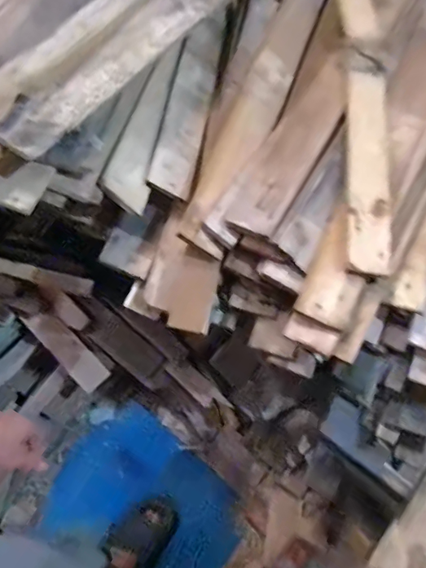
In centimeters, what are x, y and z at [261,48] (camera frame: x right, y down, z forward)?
(11.2, -54.9, 105.8)

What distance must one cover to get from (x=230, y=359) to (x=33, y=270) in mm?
558

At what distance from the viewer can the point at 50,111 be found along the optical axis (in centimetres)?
73.9

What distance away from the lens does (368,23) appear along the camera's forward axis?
1111 mm

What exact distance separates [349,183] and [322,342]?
321 millimetres

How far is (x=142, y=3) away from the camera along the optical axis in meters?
0.927

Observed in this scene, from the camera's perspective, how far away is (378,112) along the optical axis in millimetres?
975

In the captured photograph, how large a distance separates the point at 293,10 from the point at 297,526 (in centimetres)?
129.3

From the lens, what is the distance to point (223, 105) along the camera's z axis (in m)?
1.027

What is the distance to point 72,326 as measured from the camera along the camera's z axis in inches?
46.60

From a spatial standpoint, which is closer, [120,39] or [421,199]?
[120,39]

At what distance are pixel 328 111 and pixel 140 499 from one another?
1.124m

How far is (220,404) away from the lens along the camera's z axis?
127.4 cm

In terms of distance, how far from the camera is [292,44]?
1.087 metres

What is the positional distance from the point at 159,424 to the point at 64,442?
0.858ft

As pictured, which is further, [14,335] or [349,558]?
[14,335]

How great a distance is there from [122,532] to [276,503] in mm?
419

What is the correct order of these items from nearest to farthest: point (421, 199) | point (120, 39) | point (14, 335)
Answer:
point (120, 39)
point (421, 199)
point (14, 335)

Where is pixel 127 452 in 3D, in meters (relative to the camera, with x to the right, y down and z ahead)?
(-0.244, 0.482, 1.326)

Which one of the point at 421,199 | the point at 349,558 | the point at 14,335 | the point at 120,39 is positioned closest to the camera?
the point at 120,39

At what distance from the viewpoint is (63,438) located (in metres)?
1.288

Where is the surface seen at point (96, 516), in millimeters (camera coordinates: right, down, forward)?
(-322, 642, 1288)

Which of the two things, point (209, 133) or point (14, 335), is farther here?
point (14, 335)
